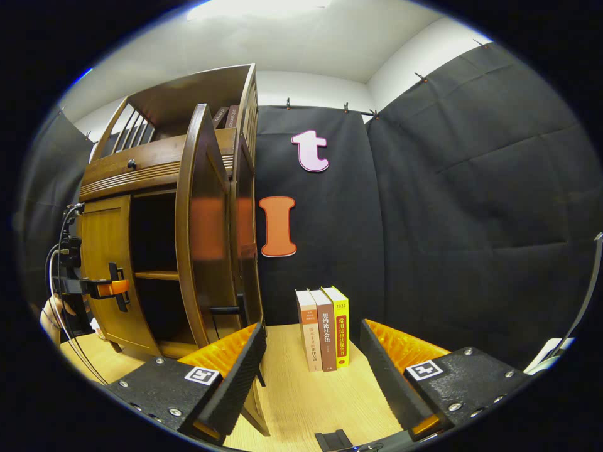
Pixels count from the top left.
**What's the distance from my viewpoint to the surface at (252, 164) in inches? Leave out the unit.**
30.0

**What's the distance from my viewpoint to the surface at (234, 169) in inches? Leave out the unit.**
17.1

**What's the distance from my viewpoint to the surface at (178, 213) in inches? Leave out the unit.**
5.2

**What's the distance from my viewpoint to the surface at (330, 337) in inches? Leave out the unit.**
18.7

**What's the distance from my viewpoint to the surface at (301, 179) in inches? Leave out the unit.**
41.5

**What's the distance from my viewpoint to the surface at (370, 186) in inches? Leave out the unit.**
43.3

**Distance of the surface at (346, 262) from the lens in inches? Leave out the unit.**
40.6

